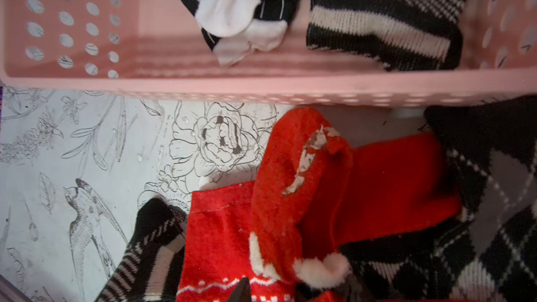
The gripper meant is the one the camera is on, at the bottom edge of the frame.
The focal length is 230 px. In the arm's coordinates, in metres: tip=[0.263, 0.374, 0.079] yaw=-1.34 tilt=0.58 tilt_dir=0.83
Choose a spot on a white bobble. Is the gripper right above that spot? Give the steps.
White bobble: at (322, 271)
Going straight down, the gripper lands at: (333, 239)
Gap right in the picture ~ 0.011 m (measured parallel to the ground, though from here the point appears left of the landing spot)
Gap up in the picture ~ 0.011 m (measured parallel to the ground, though from here the point appears below the landing spot)
Picture right, in the arm's axes = (cos(yaw), sin(yaw)) = (cos(-1.34), sin(-1.34)) = (0.229, -0.973)
Picture up, in the arm's axes = (-sin(yaw), cos(yaw)) = (0.973, 0.229)
Move = gap right * picture right + gap up * picture up = 0.011 * (0.229, -0.973) + 0.011 * (0.973, 0.229) = (0.013, -0.008) m
Target = tip + move = (0.263, 0.374) + (0.013, -0.008) = (0.276, 0.366) m
Distance to move = sqrt(0.013**2 + (-0.008)**2) = 0.015 m
Lined up (within 0.02 m)? 0.015 < 0.02, so yes
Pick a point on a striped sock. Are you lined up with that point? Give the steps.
Striped sock: at (140, 271)
Going straight down, the gripper lands at: (333, 239)
Gap right in the picture ~ -0.129 m
Gap up in the picture ~ -0.022 m
Picture right, in the arm's axes = (cos(yaw), sin(yaw)) = (cos(-1.34), sin(-1.34)) = (0.229, -0.973)
Picture up, in the arm's axes = (-sin(yaw), cos(yaw)) = (0.973, 0.229)
Move = gap right * picture right + gap up * picture up = -0.129 * (0.229, -0.973) + (-0.022) * (0.973, 0.229) = (-0.051, 0.120) m
Target = tip + move = (0.263, 0.374) + (-0.051, 0.120) = (0.212, 0.494) m
Distance to move = sqrt((-0.051)**2 + 0.120**2) = 0.130 m
Lined up (within 0.02 m)? 0.130 >= 0.02, so no
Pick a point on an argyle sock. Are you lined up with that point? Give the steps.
Argyle sock: at (526, 188)
Going straight down, the gripper lands at: (333, 239)
Gap right in the picture ~ 0.088 m
Gap up in the picture ~ 0.041 m
Picture right, in the arm's axes = (cos(yaw), sin(yaw)) = (cos(-1.34), sin(-1.34)) = (0.229, -0.973)
Picture up, in the arm's axes = (-sin(yaw), cos(yaw)) = (0.973, 0.229)
Move = gap right * picture right + gap up * picture up = 0.088 * (0.229, -0.973) + 0.041 * (0.973, 0.229) = (0.060, -0.076) m
Target = tip + move = (0.263, 0.374) + (0.060, -0.076) = (0.323, 0.298) m
Distance to move = sqrt(0.060**2 + (-0.076)**2) = 0.097 m
Lined up (within 0.02 m)? 0.097 >= 0.02, so no
